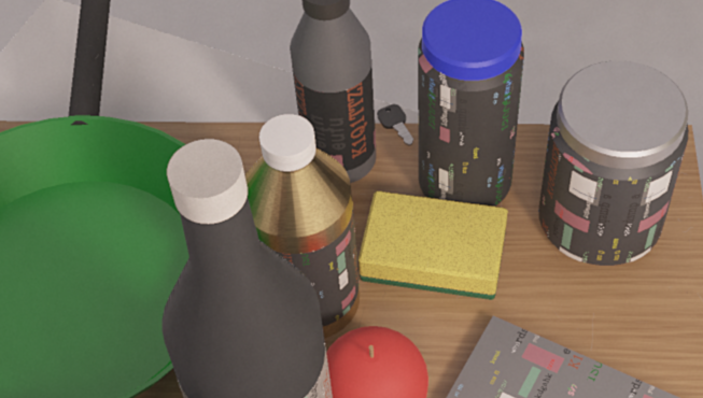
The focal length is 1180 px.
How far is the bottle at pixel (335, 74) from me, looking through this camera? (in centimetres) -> 75.2 centimeters
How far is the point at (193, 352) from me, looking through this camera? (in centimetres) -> 53.9 centimeters
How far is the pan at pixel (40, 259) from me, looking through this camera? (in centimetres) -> 81.2 centimeters
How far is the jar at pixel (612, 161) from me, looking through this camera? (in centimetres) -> 70.3 centimeters
